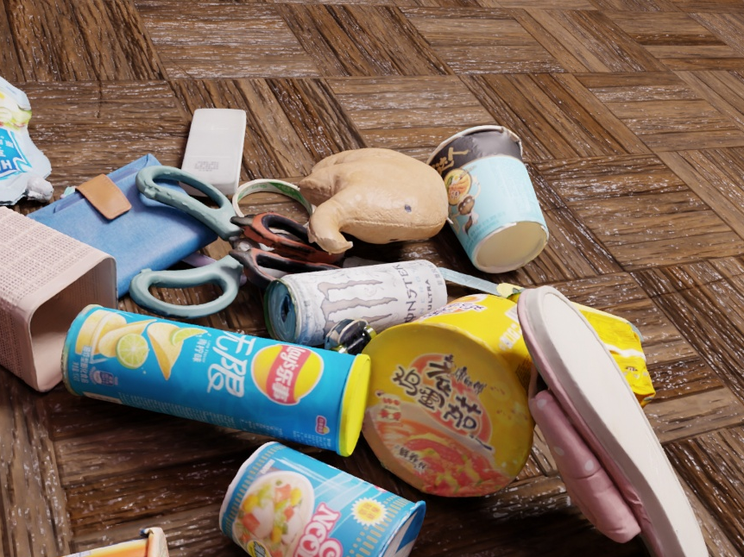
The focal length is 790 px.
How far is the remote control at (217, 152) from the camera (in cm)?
82.7
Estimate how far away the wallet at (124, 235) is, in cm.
69.0
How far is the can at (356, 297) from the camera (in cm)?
64.6
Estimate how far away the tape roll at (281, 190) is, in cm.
79.0
